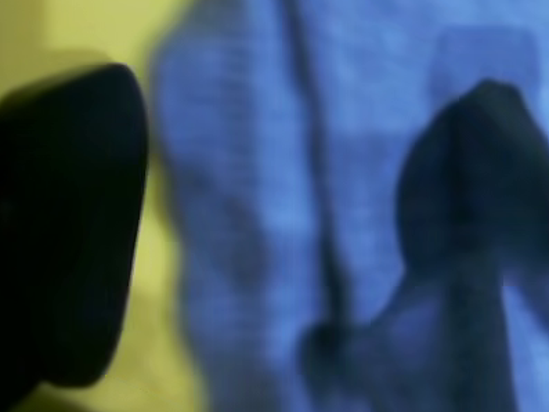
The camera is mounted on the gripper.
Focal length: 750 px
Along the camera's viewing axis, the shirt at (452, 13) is 14cm out.
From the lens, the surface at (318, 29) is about 13cm away.
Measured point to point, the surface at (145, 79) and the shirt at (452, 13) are 6cm apart.
